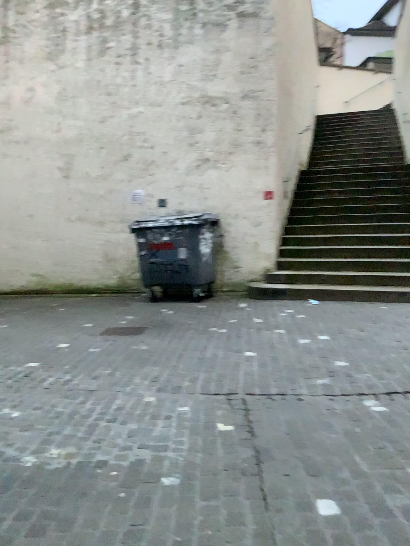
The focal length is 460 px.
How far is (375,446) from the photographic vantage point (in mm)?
2619

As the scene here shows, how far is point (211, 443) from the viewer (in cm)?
269

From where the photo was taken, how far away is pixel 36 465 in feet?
8.22

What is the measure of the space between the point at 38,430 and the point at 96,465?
2.24 feet

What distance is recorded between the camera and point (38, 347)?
16.3 ft

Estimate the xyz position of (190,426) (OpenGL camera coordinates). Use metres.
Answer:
(-0.09, -1.03, -2.95)

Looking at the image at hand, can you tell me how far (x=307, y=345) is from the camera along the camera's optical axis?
15.0 ft

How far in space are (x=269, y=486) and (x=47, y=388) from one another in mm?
2268

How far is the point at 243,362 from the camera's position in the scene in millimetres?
4230

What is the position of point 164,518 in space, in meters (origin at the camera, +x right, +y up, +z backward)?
(-0.17, -1.09, -1.98)

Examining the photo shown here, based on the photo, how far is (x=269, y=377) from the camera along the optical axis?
3826mm

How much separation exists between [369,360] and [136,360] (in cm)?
217

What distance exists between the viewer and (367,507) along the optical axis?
2.01 meters

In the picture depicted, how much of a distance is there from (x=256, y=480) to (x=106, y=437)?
1.04 meters

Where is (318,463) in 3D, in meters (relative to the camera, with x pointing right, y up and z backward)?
(0.61, -1.04, -2.42)

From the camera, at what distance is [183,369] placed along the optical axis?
13.6ft
